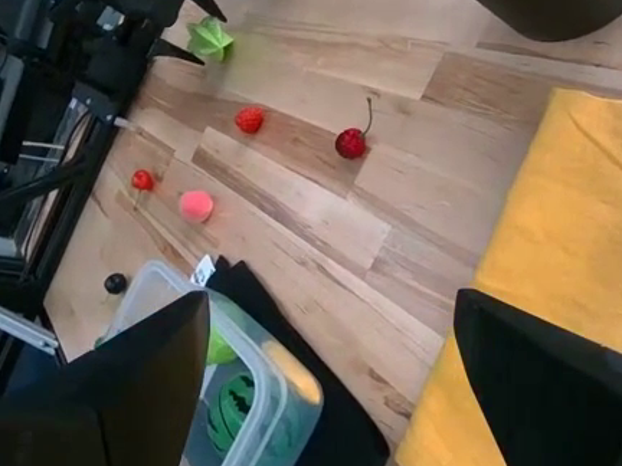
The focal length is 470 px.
Compare the depth of the cloth at pixel [609, 229] and the tub at pixel [242, 387]; which is closer to the camera? Use a full sentence. For the cloth at pixel [609, 229] versus the tub at pixel [242, 387], closer to the camera is the cloth.
Compare the depth of the spot at pixel [460, 458] and the spot at pixel [196, 265]; which is closer to the camera? Use a full sentence. For the spot at pixel [460, 458] versus the spot at pixel [196, 265], closer to the camera is the spot at pixel [460, 458].
Compare the depth of the spot at pixel [549, 387] and the spot at pixel [190, 137]; which is closer to the camera? Use a full sentence. For the spot at pixel [549, 387] versus the spot at pixel [190, 137], closer to the camera is the spot at pixel [549, 387].
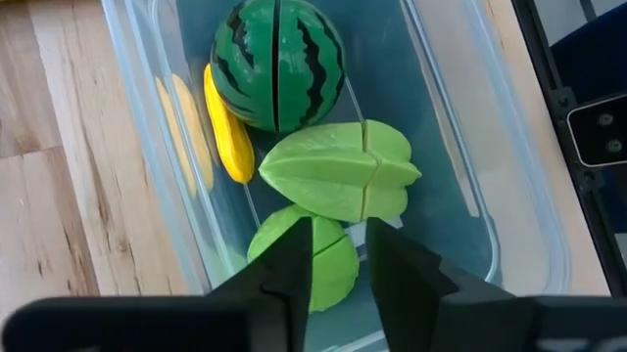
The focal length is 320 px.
Compare the depth of the spot at pixel [370, 229] and the round striped green toy watermelon at pixel [277, 64]; which is closer to the camera? Use a full sentence. For the spot at pixel [370, 229] versus the round striped green toy watermelon at pixel [277, 64], closer to the camera is the spot at pixel [370, 229].
Compare the depth of the spot at pixel [226, 319] and the spot at pixel [548, 169]; which is closer to the camera? Use a full sentence. For the spot at pixel [226, 319] versus the spot at pixel [548, 169], closer to the camera is the spot at pixel [226, 319].
